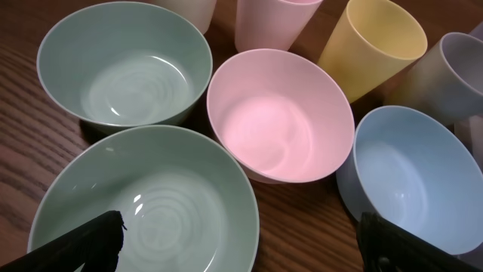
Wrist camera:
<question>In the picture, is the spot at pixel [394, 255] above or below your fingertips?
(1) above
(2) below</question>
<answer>(2)</answer>
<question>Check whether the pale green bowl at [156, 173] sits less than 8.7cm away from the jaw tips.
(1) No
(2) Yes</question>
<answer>(1)</answer>
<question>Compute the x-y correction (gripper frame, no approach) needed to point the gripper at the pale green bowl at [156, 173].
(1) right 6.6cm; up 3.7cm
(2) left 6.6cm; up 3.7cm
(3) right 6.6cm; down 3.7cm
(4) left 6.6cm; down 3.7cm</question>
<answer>(4)</answer>
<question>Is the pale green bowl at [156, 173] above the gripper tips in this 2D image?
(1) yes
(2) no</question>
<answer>(1)</answer>
